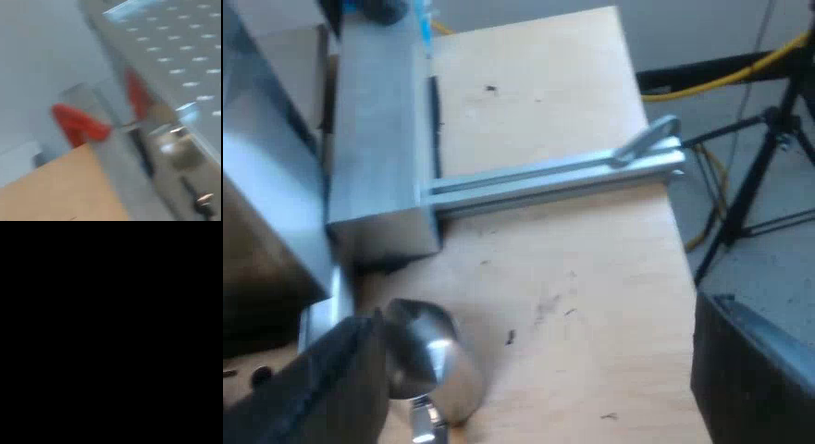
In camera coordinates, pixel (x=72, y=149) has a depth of 76.9 centimeters.
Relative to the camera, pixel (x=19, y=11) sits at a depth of 80.7 centimeters.
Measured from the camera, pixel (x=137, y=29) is 35.1 centimeters away.
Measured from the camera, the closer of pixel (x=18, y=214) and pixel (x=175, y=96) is pixel (x=175, y=96).
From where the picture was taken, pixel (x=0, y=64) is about 84.8 centimeters away.
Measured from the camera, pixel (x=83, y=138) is 75.7 centimeters away.
